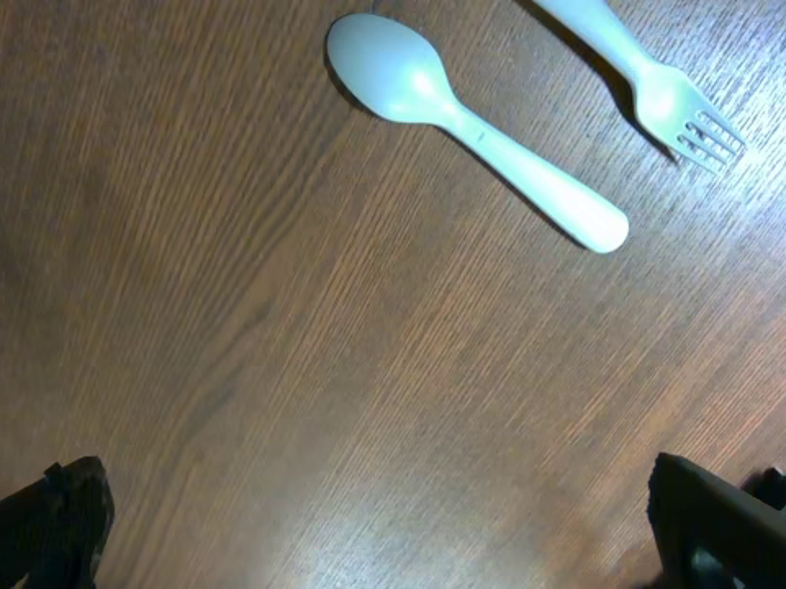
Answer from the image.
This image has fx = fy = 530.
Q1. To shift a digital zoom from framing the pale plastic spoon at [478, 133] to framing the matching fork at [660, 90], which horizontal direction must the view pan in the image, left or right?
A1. Right.

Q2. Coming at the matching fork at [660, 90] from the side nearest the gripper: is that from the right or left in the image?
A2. Left.

